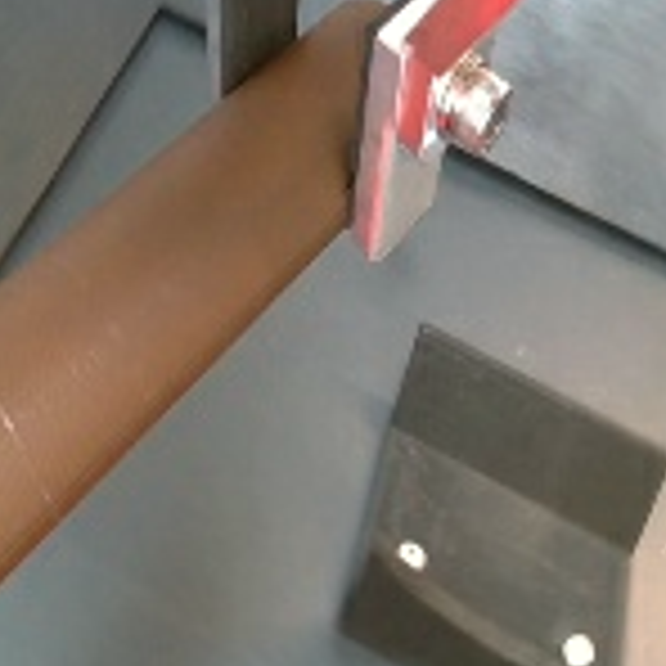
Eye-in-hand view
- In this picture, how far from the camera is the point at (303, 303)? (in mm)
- About 375 mm.
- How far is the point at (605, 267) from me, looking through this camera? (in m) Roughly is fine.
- About 0.42 m.
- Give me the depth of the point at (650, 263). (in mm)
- About 427 mm.
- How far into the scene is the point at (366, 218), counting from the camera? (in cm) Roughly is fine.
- About 14 cm.
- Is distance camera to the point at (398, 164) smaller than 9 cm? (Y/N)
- N.
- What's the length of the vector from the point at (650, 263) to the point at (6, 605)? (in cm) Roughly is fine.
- About 37 cm.
